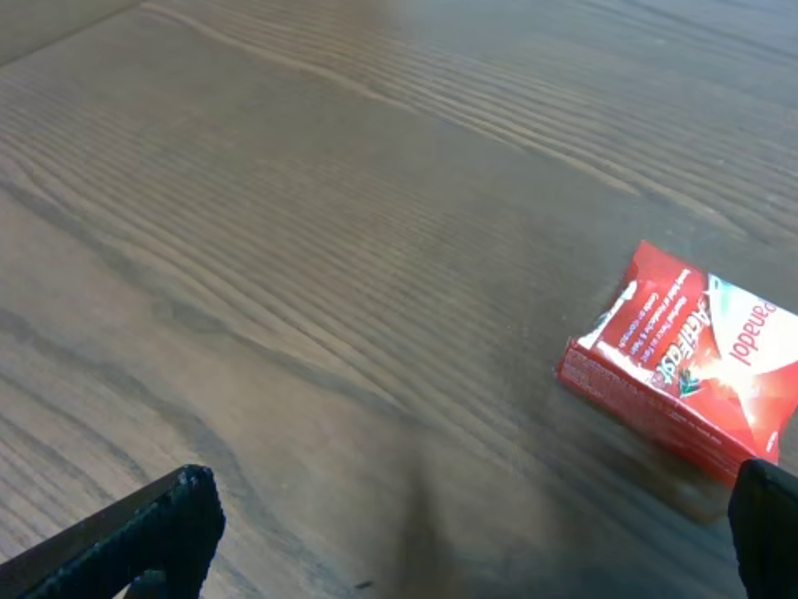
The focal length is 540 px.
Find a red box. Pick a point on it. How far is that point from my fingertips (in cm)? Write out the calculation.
Where the fingertips would meet: pixel (456, 491), depth ≈ 9.5 cm
Red box: pixel (694, 360), depth ≈ 20.3 cm
Ahead = object depth − fingertip depth = 20.3 − 9.5 = 10.8 cm
Right of the fingertips ≈ 8.8 cm
Down from the fingertips ≈ -1.1 cm
Total distance = √(ahead² + right² + down²) = √(10.8² + 8.8² + (-1.1)²) = 14.0 cm
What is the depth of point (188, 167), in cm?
32.3
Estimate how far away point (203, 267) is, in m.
0.275
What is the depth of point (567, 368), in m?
0.224
